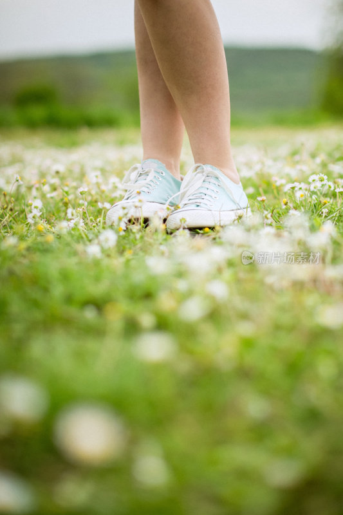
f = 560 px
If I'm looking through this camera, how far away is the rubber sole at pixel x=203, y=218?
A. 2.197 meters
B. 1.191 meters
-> B
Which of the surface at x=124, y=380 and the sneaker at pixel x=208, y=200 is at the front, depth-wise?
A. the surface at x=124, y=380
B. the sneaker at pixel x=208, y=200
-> A
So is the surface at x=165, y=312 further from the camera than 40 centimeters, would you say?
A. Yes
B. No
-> A
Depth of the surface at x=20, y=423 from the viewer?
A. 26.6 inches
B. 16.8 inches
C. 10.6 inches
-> A
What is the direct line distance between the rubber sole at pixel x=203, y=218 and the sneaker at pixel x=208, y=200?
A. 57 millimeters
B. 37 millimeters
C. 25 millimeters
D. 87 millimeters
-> A
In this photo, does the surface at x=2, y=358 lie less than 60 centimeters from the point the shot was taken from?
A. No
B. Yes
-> A
